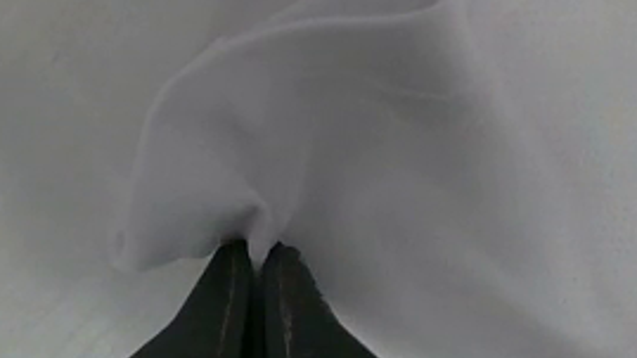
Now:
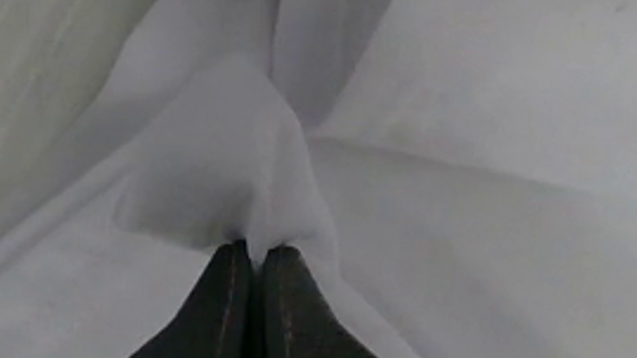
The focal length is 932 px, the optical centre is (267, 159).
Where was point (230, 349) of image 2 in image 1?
on the gripper
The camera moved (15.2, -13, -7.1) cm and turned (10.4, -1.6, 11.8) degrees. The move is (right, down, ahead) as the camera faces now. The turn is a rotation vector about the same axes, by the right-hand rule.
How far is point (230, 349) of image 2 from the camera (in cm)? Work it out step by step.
Match in image 1: it moves with the camera, so can't triangulate
Estimated depth ≈ 10.0 cm
